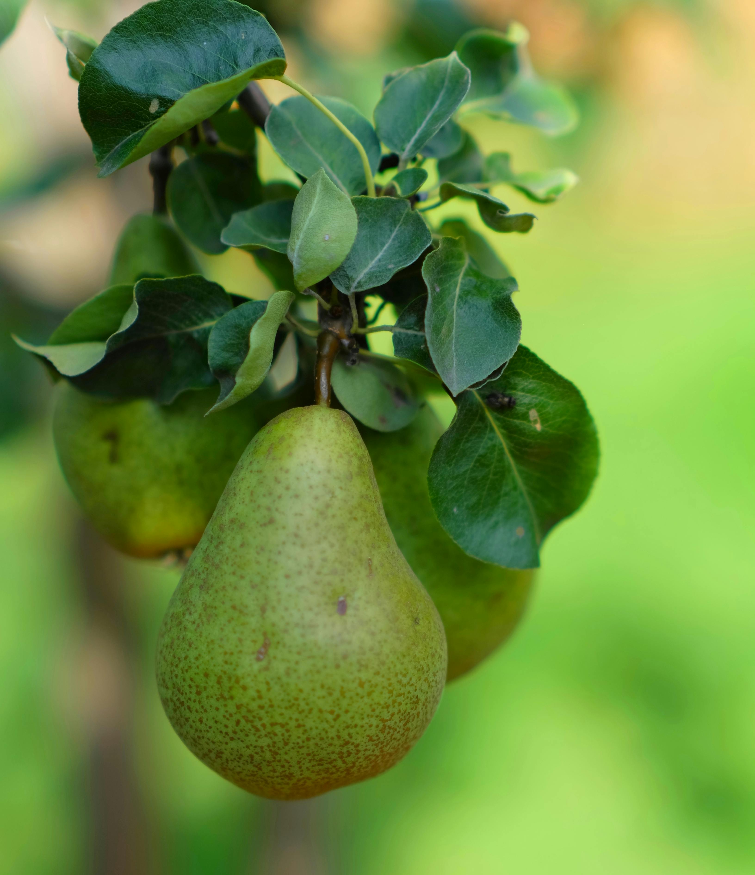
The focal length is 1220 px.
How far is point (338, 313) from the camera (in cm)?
30.4
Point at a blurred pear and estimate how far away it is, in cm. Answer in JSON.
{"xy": [434, 552], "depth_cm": 33.6}
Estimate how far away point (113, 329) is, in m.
0.325
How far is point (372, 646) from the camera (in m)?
0.276
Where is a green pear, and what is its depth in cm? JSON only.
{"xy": [301, 621], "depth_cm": 27.1}
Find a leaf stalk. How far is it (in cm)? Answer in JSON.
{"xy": [338, 125], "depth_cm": 30.9}
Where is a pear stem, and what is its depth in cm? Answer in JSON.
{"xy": [325, 366], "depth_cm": 29.9}
